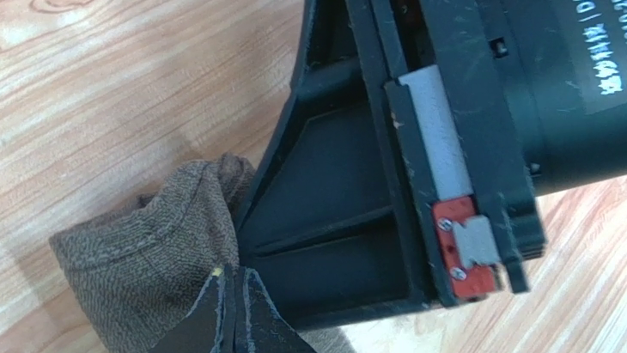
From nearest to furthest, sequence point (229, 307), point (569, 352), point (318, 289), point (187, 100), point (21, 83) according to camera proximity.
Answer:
point (229, 307), point (318, 289), point (21, 83), point (187, 100), point (569, 352)

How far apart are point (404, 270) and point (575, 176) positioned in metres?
0.043

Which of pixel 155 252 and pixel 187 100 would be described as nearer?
pixel 155 252

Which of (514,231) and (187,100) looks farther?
(187,100)

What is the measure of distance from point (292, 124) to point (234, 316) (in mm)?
63

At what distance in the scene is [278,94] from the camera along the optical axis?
0.741 feet

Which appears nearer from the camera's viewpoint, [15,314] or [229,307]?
[229,307]

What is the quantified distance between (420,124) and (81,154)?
117 mm

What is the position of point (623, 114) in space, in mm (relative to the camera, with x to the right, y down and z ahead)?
(62, -12, 123)

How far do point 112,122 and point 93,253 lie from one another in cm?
5.3

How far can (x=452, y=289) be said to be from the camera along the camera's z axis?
0.116 metres

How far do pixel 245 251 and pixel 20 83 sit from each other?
96 millimetres

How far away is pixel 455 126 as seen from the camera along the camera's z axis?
0.388 ft

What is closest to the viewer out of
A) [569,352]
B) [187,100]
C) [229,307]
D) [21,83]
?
[229,307]

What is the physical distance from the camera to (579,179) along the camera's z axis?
136 millimetres

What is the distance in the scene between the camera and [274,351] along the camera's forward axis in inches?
3.50

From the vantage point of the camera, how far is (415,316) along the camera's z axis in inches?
9.22

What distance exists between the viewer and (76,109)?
7.27 inches

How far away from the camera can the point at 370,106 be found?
13.6 centimetres

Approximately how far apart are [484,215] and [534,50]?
37 millimetres

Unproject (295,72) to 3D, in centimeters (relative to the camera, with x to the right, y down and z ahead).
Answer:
(-0.5, -2.7, 15.1)

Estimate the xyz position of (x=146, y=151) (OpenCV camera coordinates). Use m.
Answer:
(-0.060, -0.009, 0.194)

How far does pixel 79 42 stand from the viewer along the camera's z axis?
19.0cm
